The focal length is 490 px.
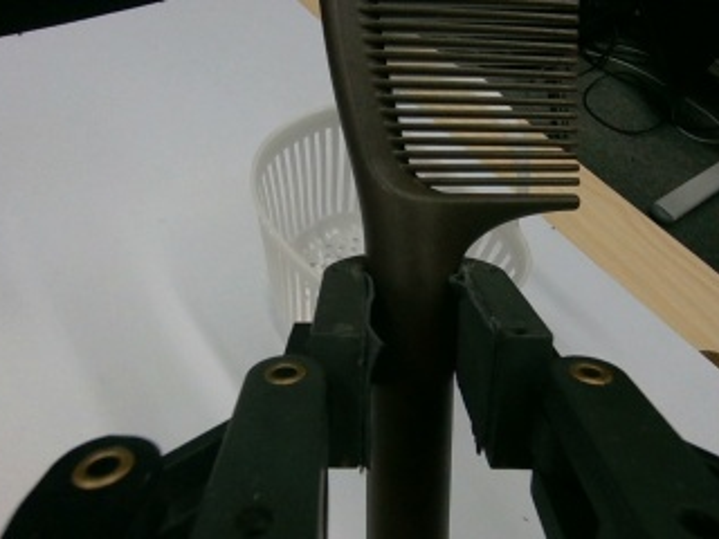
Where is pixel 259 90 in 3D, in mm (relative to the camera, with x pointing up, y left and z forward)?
(150, 83, 409)

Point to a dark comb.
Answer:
[432,178]

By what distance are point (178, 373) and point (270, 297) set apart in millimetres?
67

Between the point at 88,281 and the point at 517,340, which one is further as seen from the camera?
the point at 88,281

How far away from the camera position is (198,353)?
0.28 meters

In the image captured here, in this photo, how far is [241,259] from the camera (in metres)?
0.31

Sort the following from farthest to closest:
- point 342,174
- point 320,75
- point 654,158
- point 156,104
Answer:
point 654,158 → point 320,75 → point 156,104 → point 342,174

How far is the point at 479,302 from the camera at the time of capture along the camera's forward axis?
0.270 ft

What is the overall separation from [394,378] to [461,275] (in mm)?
23

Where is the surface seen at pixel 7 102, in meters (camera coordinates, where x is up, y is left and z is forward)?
(0.128, 0.269, 0.376)

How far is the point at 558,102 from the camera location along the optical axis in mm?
91

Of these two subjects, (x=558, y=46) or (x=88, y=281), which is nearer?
(x=558, y=46)

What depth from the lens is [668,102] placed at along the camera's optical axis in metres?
1.47

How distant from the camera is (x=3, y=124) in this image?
363mm

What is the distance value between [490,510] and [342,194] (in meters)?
0.19

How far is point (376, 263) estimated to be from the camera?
0.09 m

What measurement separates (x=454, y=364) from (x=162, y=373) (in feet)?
0.71

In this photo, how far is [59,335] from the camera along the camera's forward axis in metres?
0.28
